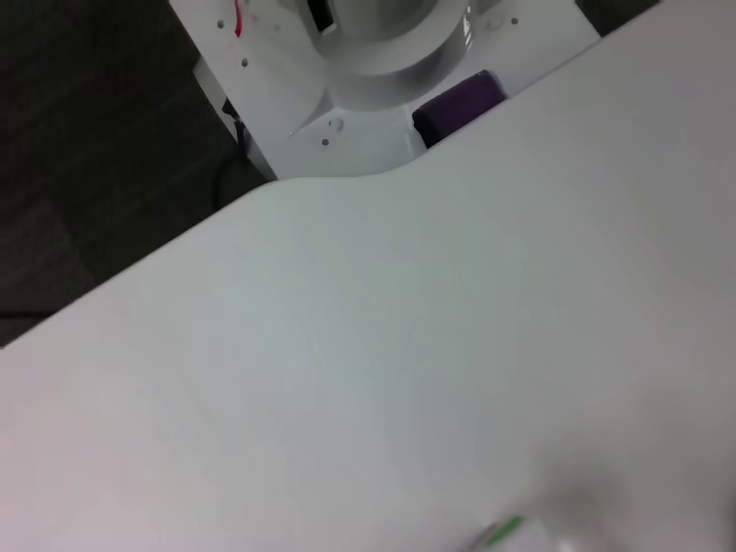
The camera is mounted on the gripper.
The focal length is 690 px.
From the viewpoint of this shot, is the spot at pixel column 694, row 35 under 20 in away?
a: No
b: Yes
Answer: b
Please compute the straight-line distance between the small purple block seen at column 460, row 101 and the spot at pixel column 694, row 35.
a: 44.2 in
b: 29.8 in
c: 20.2 in
d: 65.4 in
Answer: c
Report the depth value at the small purple block seen at column 460, row 101.
a: 16.1 in
b: 4.6 in
c: 8.6 in
d: 30.3 in
Answer: d
